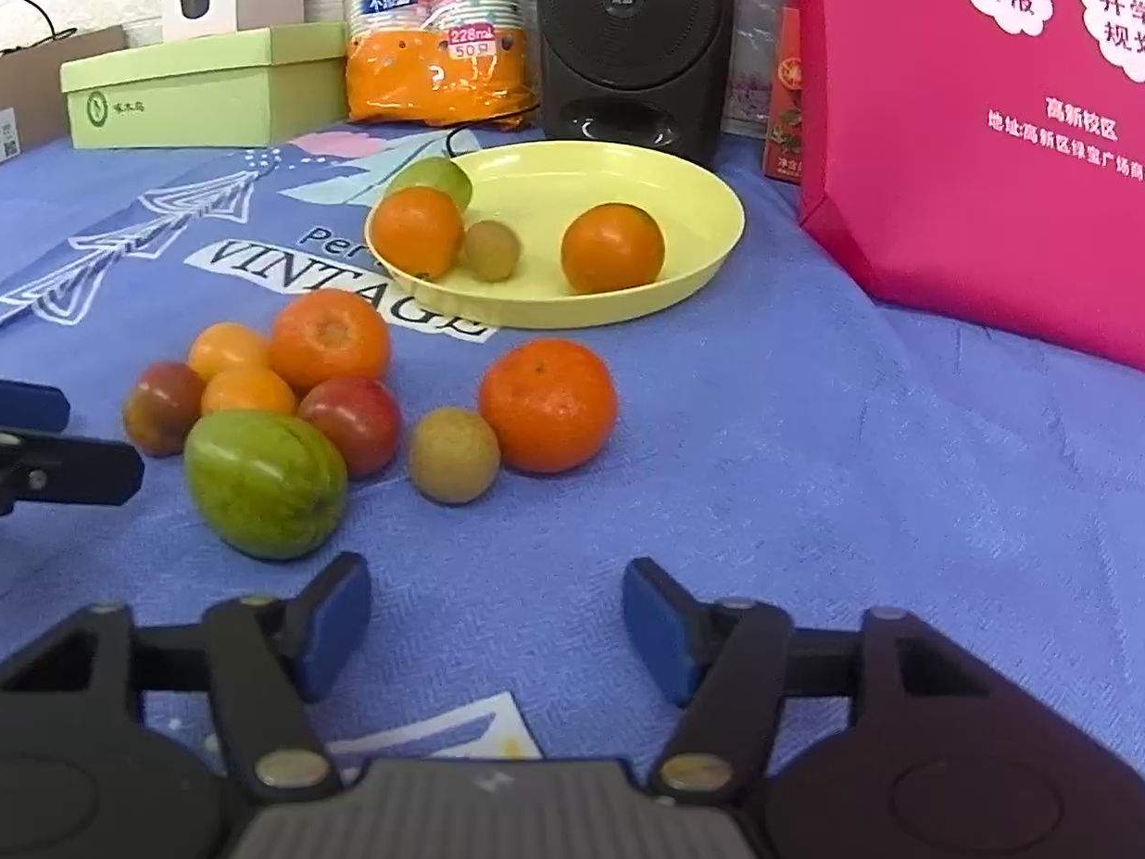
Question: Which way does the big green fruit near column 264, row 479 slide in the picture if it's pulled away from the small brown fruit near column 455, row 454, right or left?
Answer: left

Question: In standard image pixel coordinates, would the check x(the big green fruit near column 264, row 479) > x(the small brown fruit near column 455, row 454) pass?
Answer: no

